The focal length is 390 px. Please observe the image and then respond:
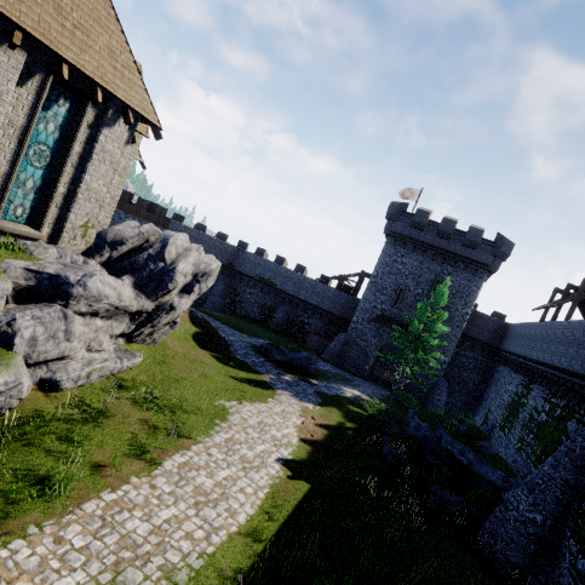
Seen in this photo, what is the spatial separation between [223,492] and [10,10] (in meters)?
14.2

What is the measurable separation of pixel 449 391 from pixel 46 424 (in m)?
35.2

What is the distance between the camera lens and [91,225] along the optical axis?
611 inches

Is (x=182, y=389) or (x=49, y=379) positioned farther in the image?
(x=182, y=389)

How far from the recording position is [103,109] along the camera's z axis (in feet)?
46.4

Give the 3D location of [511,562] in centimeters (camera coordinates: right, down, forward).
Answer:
(782, 961, 1311)

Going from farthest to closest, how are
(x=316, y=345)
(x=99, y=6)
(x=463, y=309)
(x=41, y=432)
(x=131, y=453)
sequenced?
(x=316, y=345)
(x=463, y=309)
(x=99, y=6)
(x=131, y=453)
(x=41, y=432)

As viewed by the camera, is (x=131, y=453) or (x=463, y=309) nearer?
(x=131, y=453)

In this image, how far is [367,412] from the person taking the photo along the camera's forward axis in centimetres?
2521

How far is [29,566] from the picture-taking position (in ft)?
24.1

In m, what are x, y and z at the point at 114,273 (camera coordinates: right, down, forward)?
(-7.21, -0.77, 16.39)

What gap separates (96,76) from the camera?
13064 mm

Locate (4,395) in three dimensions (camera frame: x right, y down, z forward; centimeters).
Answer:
(-717, 260, 1015)

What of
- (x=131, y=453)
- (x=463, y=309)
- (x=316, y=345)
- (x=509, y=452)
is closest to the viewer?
(x=131, y=453)

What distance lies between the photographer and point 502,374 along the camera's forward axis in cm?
3163

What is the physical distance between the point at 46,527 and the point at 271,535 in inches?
215

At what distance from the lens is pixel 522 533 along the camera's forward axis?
1321 cm

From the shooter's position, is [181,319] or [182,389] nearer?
[182,389]

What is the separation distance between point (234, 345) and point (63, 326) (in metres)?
15.8

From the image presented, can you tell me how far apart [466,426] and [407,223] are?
22534 millimetres

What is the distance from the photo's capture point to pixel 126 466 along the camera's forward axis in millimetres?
10995

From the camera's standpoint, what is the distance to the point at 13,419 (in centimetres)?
1060

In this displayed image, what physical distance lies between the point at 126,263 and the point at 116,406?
6.08 metres
